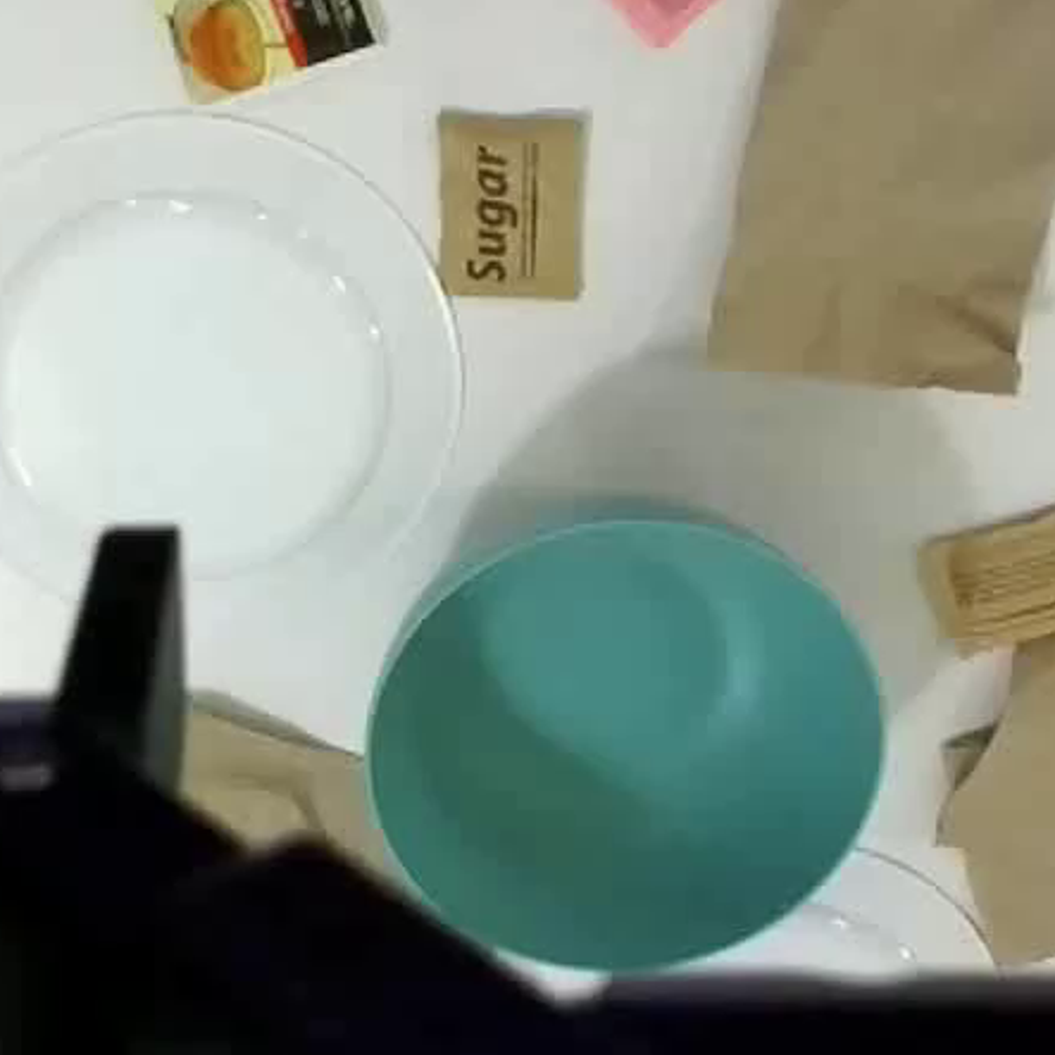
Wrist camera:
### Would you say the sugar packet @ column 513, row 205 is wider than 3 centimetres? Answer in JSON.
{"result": true}

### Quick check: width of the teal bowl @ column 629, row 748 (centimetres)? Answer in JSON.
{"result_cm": 17.0}

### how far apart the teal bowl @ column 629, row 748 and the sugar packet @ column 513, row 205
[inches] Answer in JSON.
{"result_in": 8.1}

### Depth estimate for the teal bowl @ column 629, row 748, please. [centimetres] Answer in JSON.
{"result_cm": 63.4}

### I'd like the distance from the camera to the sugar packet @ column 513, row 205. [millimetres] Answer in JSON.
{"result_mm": 572}

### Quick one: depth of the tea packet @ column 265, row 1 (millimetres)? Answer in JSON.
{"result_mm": 554}

